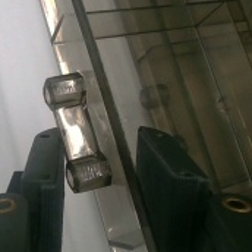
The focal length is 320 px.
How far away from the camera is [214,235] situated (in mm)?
70

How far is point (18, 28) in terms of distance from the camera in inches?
6.05

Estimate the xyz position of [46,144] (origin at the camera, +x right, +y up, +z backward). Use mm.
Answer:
(-23, -5, -89)

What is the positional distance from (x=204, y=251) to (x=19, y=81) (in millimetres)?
111

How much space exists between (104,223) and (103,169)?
0.055m

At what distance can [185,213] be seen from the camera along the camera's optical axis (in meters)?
0.076

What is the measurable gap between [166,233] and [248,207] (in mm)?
19

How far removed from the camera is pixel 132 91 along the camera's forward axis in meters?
0.162

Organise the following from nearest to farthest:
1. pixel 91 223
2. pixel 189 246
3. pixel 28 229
pixel 28 229
pixel 189 246
pixel 91 223

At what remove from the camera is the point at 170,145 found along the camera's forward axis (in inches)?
3.53

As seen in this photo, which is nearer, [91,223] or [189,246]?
[189,246]

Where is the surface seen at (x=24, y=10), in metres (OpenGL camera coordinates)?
(-0.052, 0.059, -0.157)

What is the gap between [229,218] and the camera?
2.71 inches

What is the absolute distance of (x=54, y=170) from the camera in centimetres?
7.5

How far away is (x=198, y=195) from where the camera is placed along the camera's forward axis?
7.5 cm

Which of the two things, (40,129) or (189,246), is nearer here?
(189,246)

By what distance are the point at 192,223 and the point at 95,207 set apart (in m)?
0.077

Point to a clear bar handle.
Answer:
(75, 134)
